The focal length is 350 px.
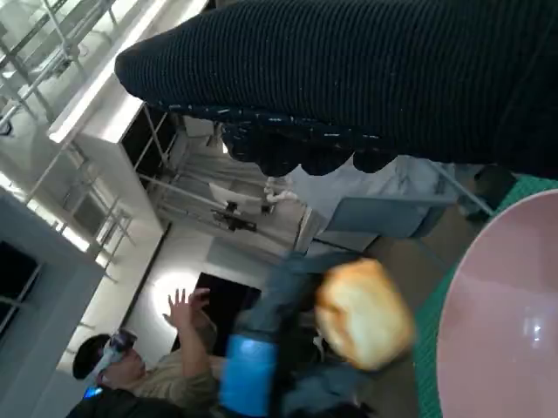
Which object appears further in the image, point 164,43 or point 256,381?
point 256,381

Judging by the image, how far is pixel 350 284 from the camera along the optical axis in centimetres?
16.1

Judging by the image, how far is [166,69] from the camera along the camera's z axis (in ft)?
0.273

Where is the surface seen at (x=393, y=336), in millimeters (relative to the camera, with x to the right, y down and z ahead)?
(51, 57, 154)

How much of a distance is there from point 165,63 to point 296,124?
0.034 meters

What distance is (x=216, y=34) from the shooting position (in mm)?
79

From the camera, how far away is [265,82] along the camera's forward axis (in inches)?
3.05

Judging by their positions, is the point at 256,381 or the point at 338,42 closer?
the point at 338,42

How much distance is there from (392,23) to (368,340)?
0.127 meters

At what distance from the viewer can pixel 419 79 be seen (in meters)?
0.069

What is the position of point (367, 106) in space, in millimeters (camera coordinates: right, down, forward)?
(19, -21, 74)

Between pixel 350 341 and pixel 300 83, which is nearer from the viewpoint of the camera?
pixel 300 83

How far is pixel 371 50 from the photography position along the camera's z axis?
71mm

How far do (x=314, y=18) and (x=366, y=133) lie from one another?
0.027 meters

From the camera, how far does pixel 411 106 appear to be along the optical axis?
0.071 meters

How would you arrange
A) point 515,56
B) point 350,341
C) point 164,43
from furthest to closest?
point 350,341
point 164,43
point 515,56

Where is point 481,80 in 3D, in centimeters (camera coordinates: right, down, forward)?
(3.8, -2.4, 6.5)

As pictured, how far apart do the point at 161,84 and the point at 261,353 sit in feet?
0.465

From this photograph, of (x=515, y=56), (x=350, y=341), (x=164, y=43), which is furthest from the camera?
(x=350, y=341)

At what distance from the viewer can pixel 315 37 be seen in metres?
0.074

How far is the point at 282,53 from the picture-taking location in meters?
0.075
